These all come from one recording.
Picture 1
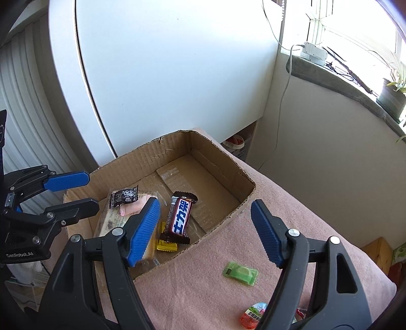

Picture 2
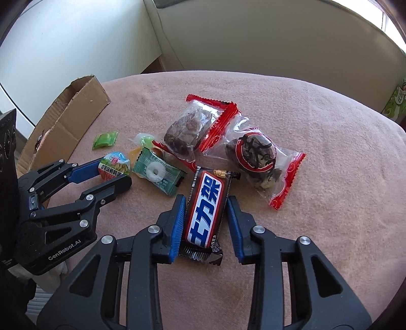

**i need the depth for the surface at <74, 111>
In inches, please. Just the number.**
7.0

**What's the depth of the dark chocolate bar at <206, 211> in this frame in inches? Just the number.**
4.2

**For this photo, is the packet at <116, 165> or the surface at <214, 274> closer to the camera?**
surface at <214, 274>

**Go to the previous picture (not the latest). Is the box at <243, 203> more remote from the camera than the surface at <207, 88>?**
no

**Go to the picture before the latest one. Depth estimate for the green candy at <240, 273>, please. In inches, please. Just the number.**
6.6

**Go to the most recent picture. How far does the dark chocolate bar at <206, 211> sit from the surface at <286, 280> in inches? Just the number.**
3.5

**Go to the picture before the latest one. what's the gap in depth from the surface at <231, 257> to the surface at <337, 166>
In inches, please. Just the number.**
10.8

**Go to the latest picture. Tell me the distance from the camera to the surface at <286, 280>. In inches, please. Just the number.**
3.2

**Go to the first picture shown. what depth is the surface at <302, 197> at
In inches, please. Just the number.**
26.1

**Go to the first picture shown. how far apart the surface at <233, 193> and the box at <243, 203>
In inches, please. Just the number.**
2.8

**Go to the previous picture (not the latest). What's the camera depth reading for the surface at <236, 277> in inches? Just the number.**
6.4

